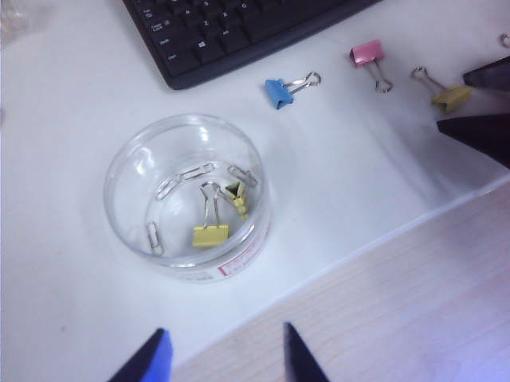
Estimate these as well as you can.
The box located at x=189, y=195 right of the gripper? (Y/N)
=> N.
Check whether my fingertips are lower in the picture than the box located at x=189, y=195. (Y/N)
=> Y.
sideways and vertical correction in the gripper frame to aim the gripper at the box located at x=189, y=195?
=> Move the gripper 5.0 centimeters to the left and 6.2 centimeters down.
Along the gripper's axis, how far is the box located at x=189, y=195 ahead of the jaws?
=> 18.4 centimeters from the fingertips.
